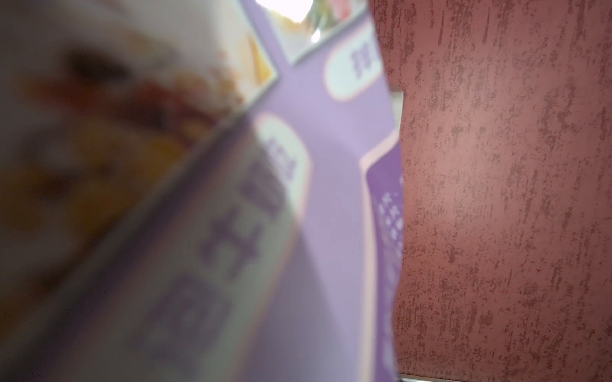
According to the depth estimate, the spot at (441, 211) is 560 millimetres from the camera.
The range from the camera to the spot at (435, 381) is 648 millimetres.
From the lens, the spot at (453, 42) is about 488 millimetres away.
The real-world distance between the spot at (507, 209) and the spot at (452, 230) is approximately 126 millimetres.
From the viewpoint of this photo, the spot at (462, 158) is 530 millimetres away.
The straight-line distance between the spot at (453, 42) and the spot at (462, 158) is 235 millimetres.
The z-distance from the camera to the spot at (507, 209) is 539 millimetres.
